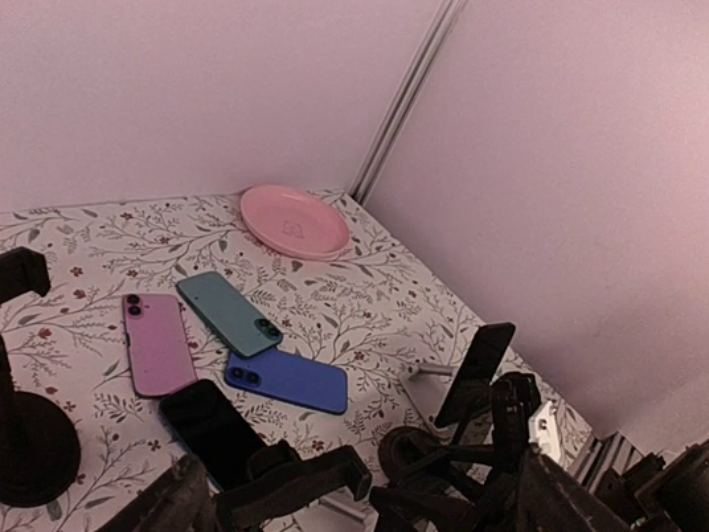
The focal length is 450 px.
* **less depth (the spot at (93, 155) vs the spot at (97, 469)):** the spot at (97, 469)
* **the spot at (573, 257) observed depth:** 71.0 centimetres
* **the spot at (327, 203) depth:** 91.0 centimetres
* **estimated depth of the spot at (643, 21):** 54.9 centimetres
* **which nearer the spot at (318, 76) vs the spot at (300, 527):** the spot at (300, 527)
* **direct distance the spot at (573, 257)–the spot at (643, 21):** 42.0 centimetres
